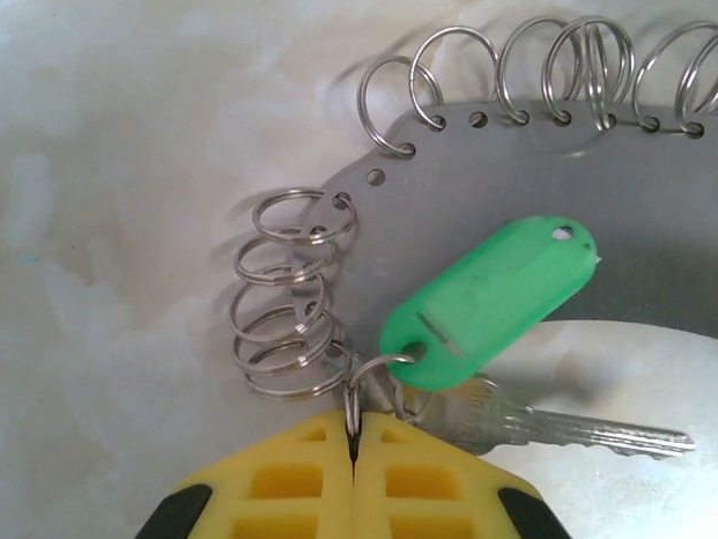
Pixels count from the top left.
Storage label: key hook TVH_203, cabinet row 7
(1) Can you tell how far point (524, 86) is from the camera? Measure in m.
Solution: 0.112m
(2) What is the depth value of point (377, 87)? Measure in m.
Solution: 0.115m
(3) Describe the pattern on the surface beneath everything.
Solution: cream and beige marbled mottling
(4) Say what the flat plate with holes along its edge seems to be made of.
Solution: grey metal
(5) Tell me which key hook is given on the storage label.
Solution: The key hook is TVH_203.
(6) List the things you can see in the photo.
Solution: metal rings, holed plate, green tag, key, yellow gripper fingers
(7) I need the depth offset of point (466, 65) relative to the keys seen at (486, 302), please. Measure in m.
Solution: 0.025m
